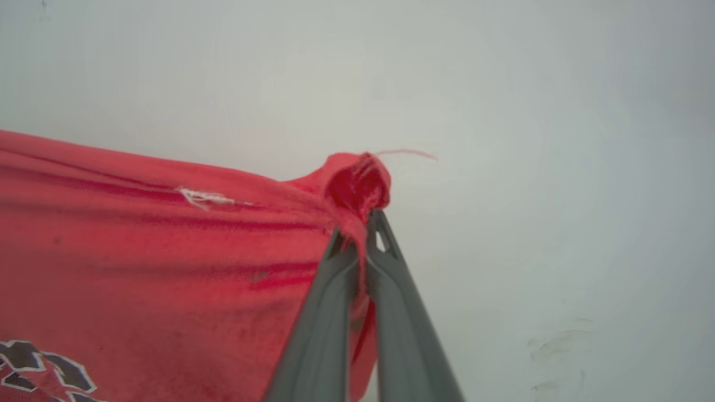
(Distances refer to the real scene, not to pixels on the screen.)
How far is point column 274, row 33 from point column 99, row 120? Roughly is fine. Spell it out.
Answer: twenty-five centimetres
Give me the range from the camera to point column 473, row 51. Roughly is fine. Spell it out.
Answer: thirty-three centimetres
Compute the depth of point column 455, row 175 in camera coordinates. Roughly is fine. Spell it out.
Answer: thirty-five centimetres
For this image, determine the depth of point column 274, row 33. Roughly is fine. Spell it out.
Answer: thirty-three centimetres
